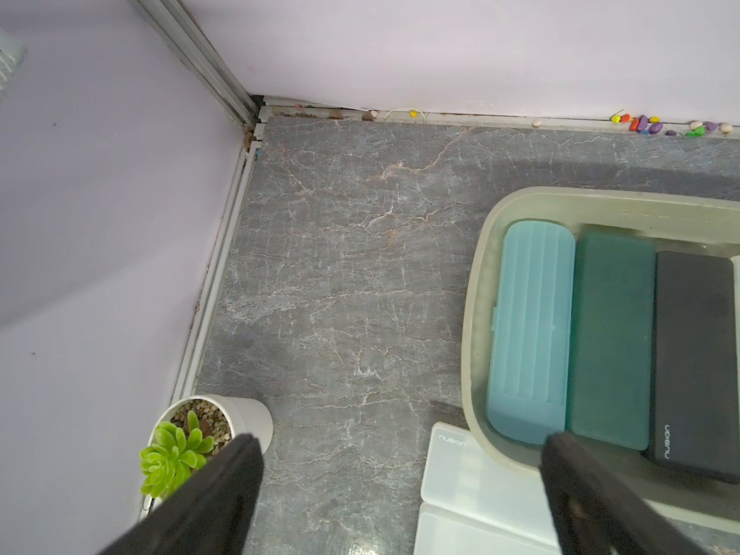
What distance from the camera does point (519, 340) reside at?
1.039 feet

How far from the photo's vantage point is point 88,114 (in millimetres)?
332

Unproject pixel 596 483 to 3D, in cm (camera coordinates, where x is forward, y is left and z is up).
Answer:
(6.9, -5.3, -4.5)

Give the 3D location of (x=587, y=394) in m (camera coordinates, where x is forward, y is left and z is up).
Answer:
(0.286, -0.211, -0.106)

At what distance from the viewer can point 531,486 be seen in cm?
28.9

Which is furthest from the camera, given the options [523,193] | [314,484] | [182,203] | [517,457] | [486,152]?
[182,203]

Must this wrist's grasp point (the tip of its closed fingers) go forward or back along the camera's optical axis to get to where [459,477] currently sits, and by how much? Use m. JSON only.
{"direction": "forward", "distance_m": 0.210}

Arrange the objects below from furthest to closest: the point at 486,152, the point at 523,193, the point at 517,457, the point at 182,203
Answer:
1. the point at 182,203
2. the point at 486,152
3. the point at 523,193
4. the point at 517,457

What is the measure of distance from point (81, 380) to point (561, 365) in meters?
0.50

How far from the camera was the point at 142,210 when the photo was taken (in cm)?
39.4

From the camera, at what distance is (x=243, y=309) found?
428 millimetres

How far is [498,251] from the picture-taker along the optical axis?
14.02 inches

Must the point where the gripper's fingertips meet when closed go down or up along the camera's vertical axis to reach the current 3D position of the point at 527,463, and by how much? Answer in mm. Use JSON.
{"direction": "down", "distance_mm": 102}

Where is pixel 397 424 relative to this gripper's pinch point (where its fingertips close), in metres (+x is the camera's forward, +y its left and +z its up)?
(0.257, -0.024, -0.106)

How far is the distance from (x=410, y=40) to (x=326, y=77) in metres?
0.13

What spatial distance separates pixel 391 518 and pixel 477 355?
0.19 metres

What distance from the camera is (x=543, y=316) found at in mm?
316

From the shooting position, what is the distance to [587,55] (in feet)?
1.05

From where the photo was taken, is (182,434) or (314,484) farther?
(314,484)

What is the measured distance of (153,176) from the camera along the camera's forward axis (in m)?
0.40

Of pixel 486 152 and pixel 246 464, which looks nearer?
pixel 246 464

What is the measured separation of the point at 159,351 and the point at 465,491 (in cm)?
40.7

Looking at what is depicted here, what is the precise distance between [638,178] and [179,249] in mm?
591

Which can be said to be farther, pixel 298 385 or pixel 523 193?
pixel 298 385

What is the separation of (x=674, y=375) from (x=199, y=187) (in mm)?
600

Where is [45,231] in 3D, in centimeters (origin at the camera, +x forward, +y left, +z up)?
(31.3, 29.7, 4.0)

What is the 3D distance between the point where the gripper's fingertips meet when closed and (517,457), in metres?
0.24
